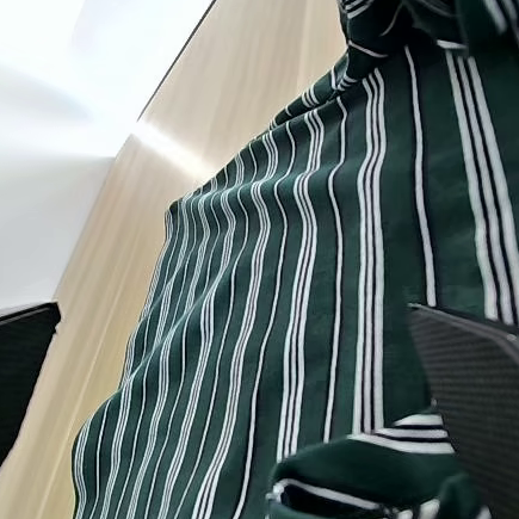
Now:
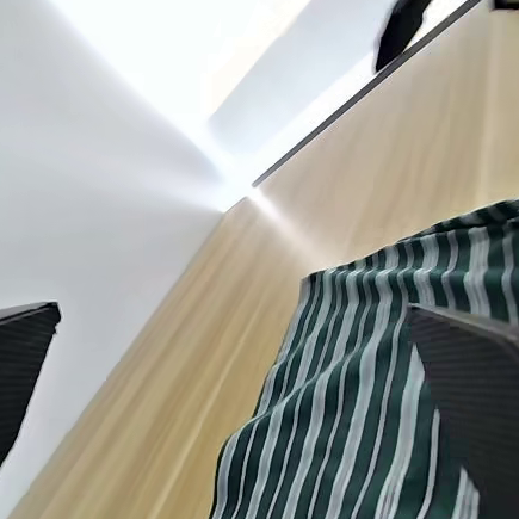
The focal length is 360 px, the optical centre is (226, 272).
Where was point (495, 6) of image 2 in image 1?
moved
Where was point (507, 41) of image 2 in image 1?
out of view
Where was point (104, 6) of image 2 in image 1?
out of view
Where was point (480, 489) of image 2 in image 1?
on the gripper
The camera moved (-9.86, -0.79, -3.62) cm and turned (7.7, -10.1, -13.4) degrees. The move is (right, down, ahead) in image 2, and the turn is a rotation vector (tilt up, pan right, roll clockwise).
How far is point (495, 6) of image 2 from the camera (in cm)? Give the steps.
In image 1: it moved, so can't triangulate
Depth by eye ~ 21.3 cm
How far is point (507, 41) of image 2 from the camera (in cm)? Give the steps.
In image 1: out of view, so can't triangulate
Depth by eye ~ 43.0 cm
